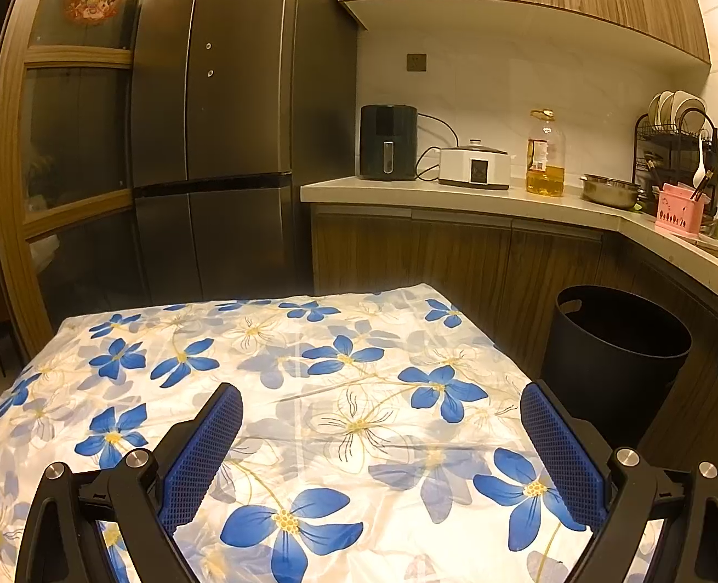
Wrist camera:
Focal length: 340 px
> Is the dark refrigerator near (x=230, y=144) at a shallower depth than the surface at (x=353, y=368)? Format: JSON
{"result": false}
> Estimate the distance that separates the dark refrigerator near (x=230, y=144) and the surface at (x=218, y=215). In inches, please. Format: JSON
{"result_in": 8.7}
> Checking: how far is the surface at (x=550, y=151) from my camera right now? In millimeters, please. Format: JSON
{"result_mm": 1030}
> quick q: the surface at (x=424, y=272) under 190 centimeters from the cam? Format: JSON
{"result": true}
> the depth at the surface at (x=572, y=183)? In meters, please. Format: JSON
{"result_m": 1.206}
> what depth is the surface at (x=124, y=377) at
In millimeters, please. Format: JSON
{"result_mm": 343}
